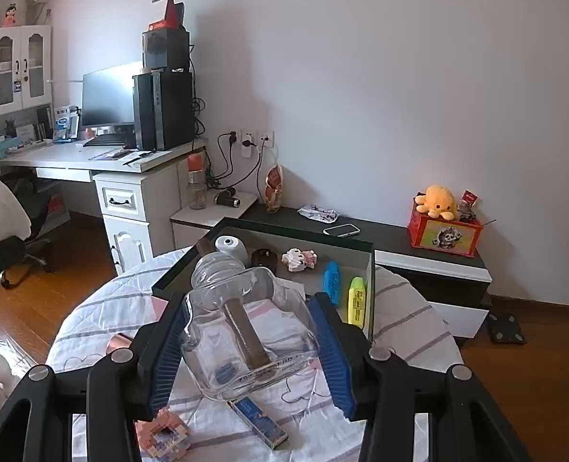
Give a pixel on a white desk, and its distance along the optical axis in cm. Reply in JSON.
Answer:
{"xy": [123, 163], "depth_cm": 100.5}

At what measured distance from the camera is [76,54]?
1359 millimetres

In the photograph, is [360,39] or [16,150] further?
[16,150]

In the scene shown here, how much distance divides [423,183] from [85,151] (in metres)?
1.68

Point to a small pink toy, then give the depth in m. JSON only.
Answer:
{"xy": [298, 259], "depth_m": 0.465}

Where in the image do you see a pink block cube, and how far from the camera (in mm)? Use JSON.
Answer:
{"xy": [163, 436], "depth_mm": 197}

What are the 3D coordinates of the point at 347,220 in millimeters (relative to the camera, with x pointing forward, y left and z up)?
(1375, -298, 49)

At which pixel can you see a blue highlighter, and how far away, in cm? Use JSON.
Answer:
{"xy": [331, 276], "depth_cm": 44.8}

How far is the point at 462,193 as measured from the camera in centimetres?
121.9

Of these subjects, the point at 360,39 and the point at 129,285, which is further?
the point at 360,39

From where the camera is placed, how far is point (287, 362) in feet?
0.30

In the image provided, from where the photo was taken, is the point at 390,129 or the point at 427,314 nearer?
the point at 427,314

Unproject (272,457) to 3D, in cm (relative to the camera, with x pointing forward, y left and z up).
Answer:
(21.0, 0.3, -20.7)

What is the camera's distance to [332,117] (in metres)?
1.24

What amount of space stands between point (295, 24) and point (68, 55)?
160.5 centimetres

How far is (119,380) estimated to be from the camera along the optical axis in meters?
0.06

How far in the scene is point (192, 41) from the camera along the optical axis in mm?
1202

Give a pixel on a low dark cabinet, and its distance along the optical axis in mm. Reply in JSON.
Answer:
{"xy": [397, 233], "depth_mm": 1297}

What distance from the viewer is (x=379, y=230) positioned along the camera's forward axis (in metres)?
1.31

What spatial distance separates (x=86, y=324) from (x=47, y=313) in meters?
1.25

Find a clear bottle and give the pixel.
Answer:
(254, 357)

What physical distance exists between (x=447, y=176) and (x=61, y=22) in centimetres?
266.3

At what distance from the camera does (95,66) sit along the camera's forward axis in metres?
1.38
